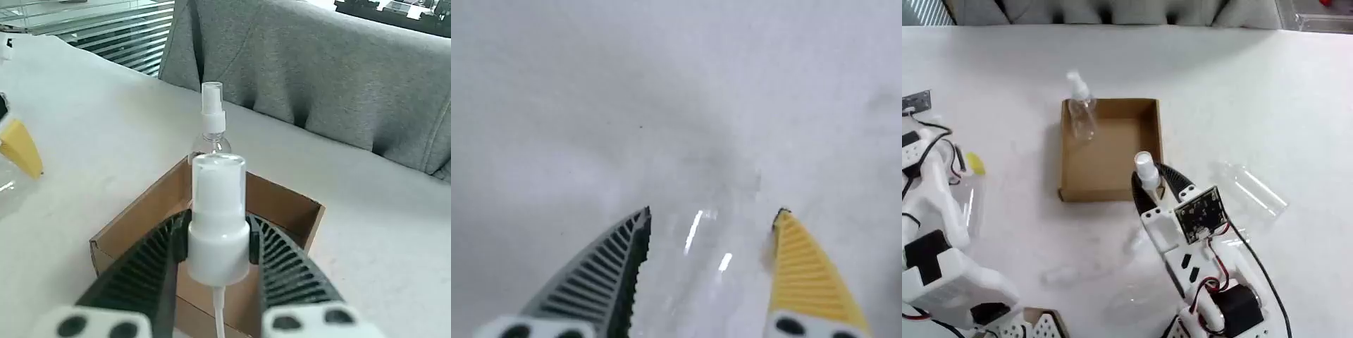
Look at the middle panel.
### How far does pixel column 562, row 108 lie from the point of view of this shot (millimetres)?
Approximately 144 mm.

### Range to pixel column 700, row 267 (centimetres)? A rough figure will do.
About 16 cm.

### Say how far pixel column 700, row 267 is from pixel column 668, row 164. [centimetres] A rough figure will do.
Just about 5 cm.

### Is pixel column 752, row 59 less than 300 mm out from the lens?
yes

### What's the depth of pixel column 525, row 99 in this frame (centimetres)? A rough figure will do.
It's 14 cm away.

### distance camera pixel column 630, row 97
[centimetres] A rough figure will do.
I'd say 14 cm.

